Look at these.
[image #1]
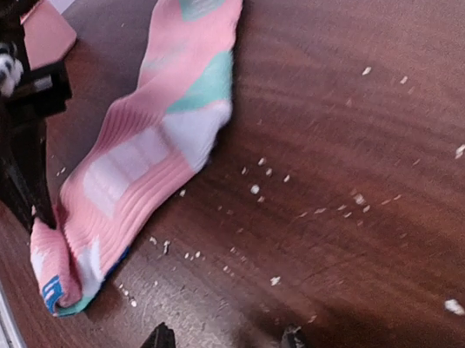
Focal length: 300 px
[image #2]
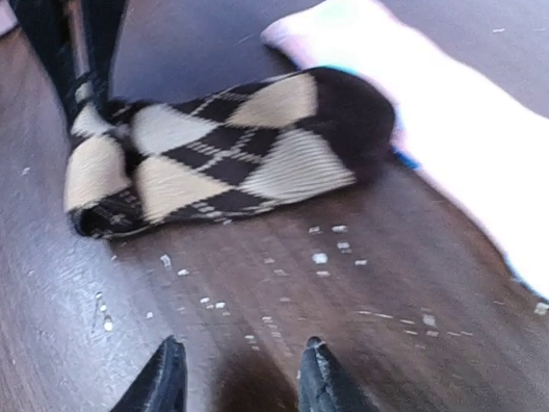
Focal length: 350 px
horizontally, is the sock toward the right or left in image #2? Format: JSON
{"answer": "right"}
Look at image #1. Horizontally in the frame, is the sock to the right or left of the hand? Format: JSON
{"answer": "left"}
